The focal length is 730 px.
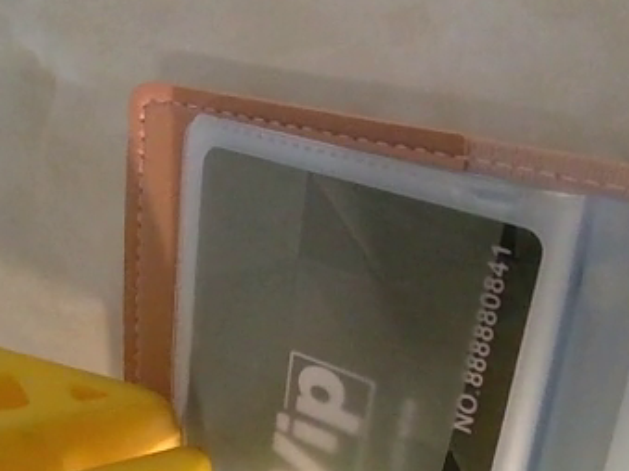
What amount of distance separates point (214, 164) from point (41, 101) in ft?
0.161

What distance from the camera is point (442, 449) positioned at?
101 millimetres

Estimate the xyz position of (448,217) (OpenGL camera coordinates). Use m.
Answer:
(0.018, 0.002, -0.097)

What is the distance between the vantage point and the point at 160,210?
13.5 centimetres

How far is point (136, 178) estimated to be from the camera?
13.8cm

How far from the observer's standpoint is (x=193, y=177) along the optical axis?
0.400 ft

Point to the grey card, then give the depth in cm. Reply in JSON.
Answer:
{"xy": [334, 332], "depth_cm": 10.8}

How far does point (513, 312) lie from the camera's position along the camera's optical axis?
0.306 ft

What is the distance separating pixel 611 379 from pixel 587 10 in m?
0.050

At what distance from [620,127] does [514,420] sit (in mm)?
42

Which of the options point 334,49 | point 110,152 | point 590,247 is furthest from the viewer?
point 110,152

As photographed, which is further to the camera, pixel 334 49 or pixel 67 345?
pixel 67 345

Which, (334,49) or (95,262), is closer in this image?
(334,49)

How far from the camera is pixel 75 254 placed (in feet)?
0.487

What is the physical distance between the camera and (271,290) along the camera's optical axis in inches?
4.48

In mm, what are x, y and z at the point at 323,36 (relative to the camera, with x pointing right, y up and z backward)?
(2, 31, -118)

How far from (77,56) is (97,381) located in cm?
6.0

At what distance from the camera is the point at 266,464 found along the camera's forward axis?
11.8cm
